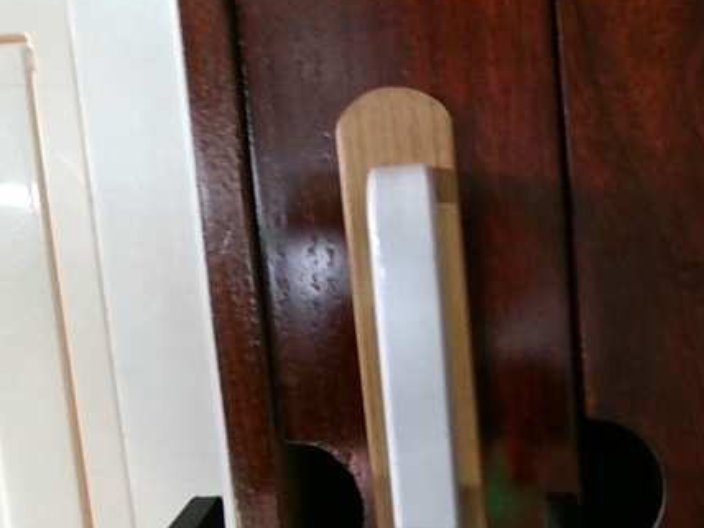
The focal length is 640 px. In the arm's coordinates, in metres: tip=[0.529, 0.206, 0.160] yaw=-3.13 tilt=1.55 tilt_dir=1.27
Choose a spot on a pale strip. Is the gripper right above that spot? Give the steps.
Pale strip: at (395, 137)
Going straight down, the gripper lands at: (382, 481)
Gap right in the picture ~ -0.086 m, ignoring height (the point only appears right of the landing spot because of the viewpoint)
Gap up in the picture ~ 0.015 m
Picture right, in the arm's axes = (cos(yaw), sin(yaw)) = (cos(-3.13), sin(-3.13)) = (-1.000, -0.012)
Picture up, in the arm's axes = (-sin(yaw), cos(yaw)) = (0.012, -1.000)
Move = gap right * picture right + gap up * picture up = -0.086 * (-1.000, -0.012) + 0.015 * (0.012, -1.000) = (0.086, -0.014) m
Goal = tip + move = (0.529, 0.206) + (0.086, -0.014) = (0.615, 0.192) m
Length of the move = sqrt(0.086**2 + (-0.014)**2) = 0.087 m
Lined up (within 0.02 m)? 0.087 >= 0.02, so no
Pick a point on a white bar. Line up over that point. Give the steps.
White bar: at (420, 416)
Going straight down, the gripper lands at: (382, 481)
Gap right in the picture ~ -0.018 m, ignoring height (the point only appears right of the landing spot because of the viewpoint)
Gap up in the picture ~ 0.028 m
Picture right, in the arm's axes = (cos(yaw), sin(yaw)) = (cos(-3.13), sin(-3.13)) = (-1.000, -0.012)
Picture up, in the arm's axes = (-sin(yaw), cos(yaw)) = (0.012, -1.000)
Move = gap right * picture right + gap up * picture up = -0.018 * (-1.000, -0.012) + 0.028 * (0.012, -1.000) = (0.018, -0.028) m
Goal = tip + move = (0.529, 0.206) + (0.018, -0.028) = (0.547, 0.178) m
Length of the move = sqrt(0.018**2 + (-0.028)**2) = 0.033 m
Lined up before the move (within 0.02 m)? 0.033 >= 0.02, so no
